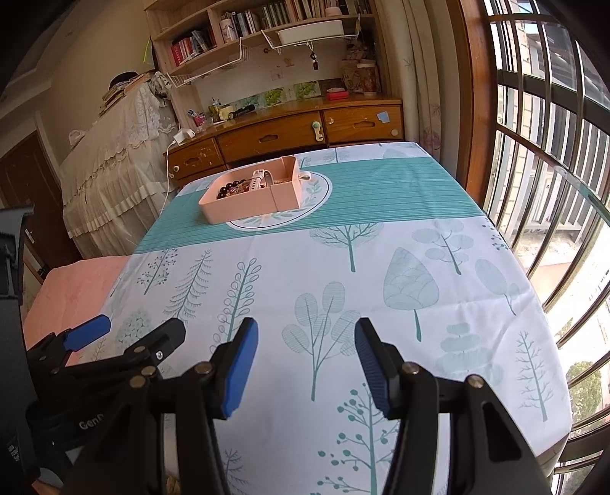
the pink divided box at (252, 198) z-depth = 0.357m.
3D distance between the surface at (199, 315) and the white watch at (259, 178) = 0.237m.
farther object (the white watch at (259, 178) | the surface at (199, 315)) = The white watch at (259, 178).
